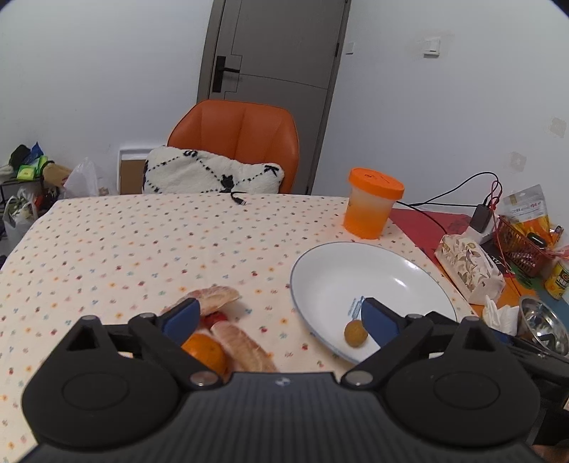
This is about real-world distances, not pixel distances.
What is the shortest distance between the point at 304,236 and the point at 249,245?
0.316 ft

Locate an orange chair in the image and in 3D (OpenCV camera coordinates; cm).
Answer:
[235, 142], at (-16.8, -34.0, 89.7)

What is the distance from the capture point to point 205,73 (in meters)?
1.288

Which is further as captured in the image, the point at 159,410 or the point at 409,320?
the point at 409,320

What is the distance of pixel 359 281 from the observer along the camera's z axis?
1.086 ft

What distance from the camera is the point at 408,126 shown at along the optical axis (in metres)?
1.016

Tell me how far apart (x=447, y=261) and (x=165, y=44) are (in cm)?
166.8

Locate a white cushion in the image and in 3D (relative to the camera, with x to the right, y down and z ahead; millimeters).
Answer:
(210, 175), at (-225, -196, 792)

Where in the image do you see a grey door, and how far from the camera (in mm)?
[274, 53], 1336 mm

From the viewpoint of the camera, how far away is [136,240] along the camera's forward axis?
337mm

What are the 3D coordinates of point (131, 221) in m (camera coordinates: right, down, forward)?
(-0.241, -0.026, 0.375)

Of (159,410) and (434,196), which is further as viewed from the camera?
(434,196)

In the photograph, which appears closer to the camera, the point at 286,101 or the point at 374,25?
the point at 374,25

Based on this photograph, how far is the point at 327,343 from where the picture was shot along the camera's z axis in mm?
206

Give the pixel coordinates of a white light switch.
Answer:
(432, 45)

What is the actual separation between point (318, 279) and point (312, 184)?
169.3cm

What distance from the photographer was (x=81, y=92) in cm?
106.2

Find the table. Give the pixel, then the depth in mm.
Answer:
(142, 242), 336 mm

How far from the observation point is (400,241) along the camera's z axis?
461 mm

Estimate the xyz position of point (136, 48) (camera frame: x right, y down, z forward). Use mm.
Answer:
(-843, -1097, 1061)

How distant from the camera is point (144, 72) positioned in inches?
45.91

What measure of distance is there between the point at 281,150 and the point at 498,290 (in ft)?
2.412
